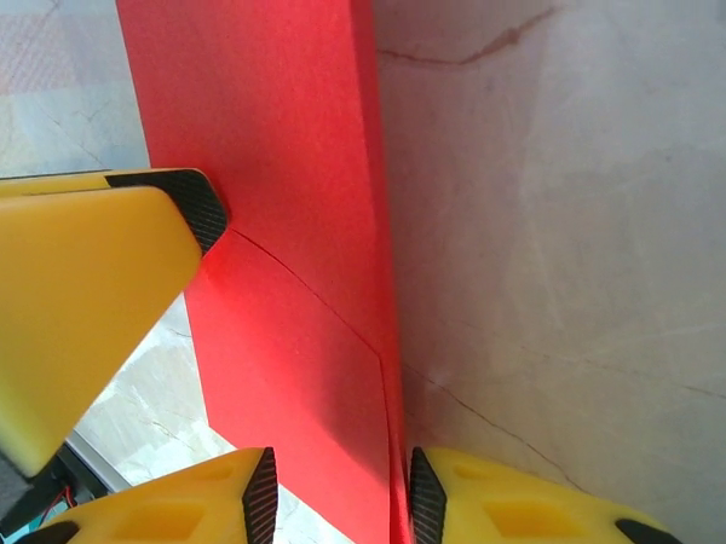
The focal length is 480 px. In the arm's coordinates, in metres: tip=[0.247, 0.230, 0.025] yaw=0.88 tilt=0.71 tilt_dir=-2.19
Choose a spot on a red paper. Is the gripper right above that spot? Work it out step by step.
Red paper: at (257, 91)
Going straight down, the gripper lands at: (383, 432)
Error right in the picture ~ -0.031 m
Error up in the picture ~ 0.067 m
Picture right, in the arm's axes = (cos(yaw), sin(yaw)) = (cos(0.88), sin(0.88)) = (0.637, 0.771)
Picture up, in the arm's axes = (-sin(yaw), cos(yaw)) = (-0.771, 0.637)
Move = error right * picture right + error up * picture up = -0.031 * (0.637, 0.771) + 0.067 * (-0.771, 0.637) = (-0.071, 0.019) m
New position = tip + move = (0.247, 0.230) + (-0.071, 0.019) = (0.176, 0.249) m
Length of the move = sqrt((-0.071)**2 + 0.019**2) = 0.073 m
Lined up (within 0.02 m)? 0.073 >= 0.02, so no
